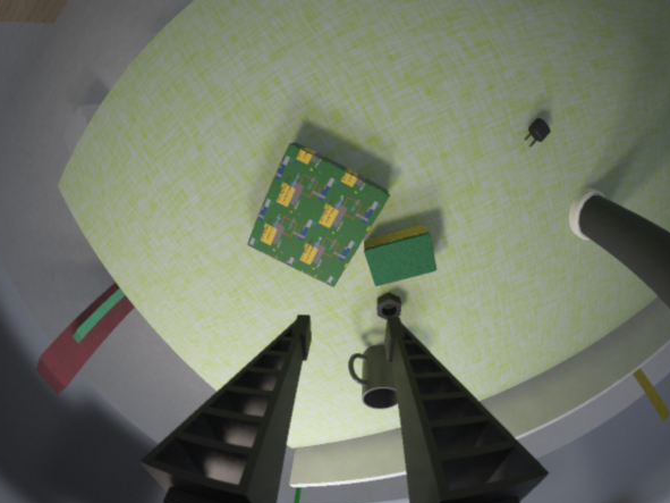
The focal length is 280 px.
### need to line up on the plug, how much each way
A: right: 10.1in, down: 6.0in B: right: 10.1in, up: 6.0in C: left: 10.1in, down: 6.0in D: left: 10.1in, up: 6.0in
B: right: 10.1in, up: 6.0in

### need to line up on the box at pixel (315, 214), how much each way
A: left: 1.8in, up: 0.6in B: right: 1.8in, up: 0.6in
A: left: 1.8in, up: 0.6in

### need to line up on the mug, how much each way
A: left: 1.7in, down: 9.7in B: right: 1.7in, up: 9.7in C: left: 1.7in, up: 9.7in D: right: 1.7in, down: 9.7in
D: right: 1.7in, down: 9.7in

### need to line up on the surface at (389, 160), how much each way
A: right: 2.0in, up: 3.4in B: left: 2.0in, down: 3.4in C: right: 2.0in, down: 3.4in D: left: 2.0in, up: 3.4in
A: right: 2.0in, up: 3.4in

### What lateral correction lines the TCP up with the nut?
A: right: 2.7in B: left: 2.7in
A: right: 2.7in

